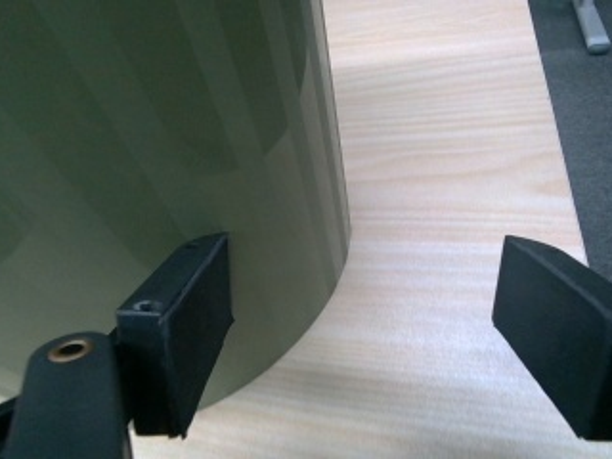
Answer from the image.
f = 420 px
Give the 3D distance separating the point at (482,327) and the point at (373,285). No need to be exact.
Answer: The point at (482,327) and the point at (373,285) are 0.04 m apart.
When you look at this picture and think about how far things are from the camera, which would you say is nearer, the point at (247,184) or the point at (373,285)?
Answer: The nearer to the camera, of the point at (247,184) and the point at (373,285), is the point at (247,184).
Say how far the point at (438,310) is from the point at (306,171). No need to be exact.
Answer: The point at (438,310) and the point at (306,171) sit about 0.07 m from each other.
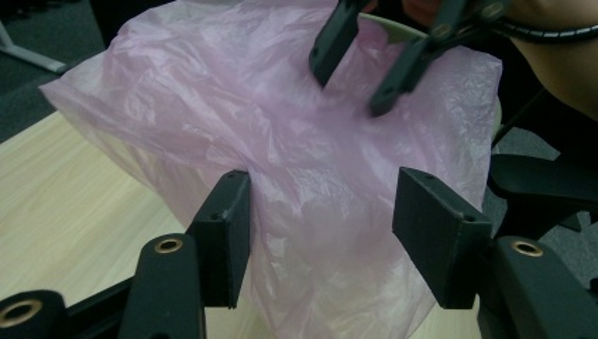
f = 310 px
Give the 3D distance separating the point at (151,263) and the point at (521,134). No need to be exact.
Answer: The point at (151,263) and the point at (521,134) are 2.13 m apart.
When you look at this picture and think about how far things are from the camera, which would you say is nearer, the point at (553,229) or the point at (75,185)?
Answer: The nearer to the camera, of the point at (553,229) and the point at (75,185), is the point at (75,185).
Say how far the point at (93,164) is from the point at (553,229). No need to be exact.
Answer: The point at (93,164) and the point at (553,229) sit about 1.64 m from each other.
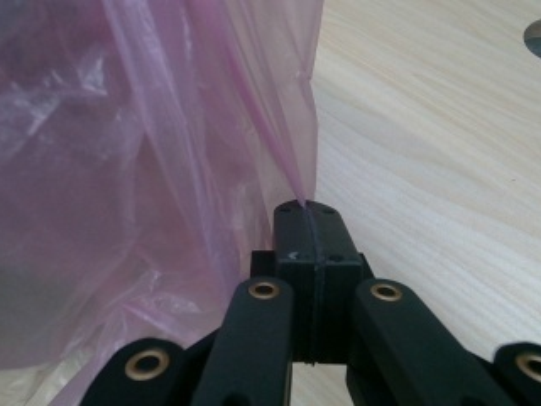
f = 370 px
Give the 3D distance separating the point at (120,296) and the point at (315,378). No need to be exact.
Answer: The point at (120,296) and the point at (315,378) are 0.12 m apart.
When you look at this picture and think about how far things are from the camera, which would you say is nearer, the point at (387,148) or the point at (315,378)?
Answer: The nearer to the camera, of the point at (387,148) and the point at (315,378), is the point at (315,378).
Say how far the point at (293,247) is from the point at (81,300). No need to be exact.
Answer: The point at (293,247) and the point at (81,300) sit about 0.19 m from each other.
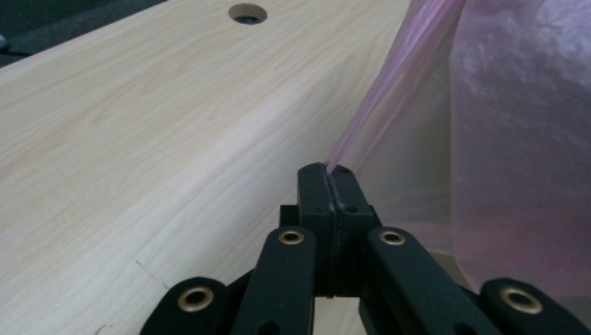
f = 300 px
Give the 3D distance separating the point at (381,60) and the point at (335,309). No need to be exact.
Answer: The point at (381,60) and the point at (335,309) are 0.29 m apart.
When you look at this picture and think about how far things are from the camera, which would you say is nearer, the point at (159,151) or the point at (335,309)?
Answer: The nearer to the camera, of the point at (159,151) and the point at (335,309), is the point at (335,309).
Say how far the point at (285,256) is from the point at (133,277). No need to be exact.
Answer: The point at (285,256) and the point at (133,277) sit about 0.18 m from each other.
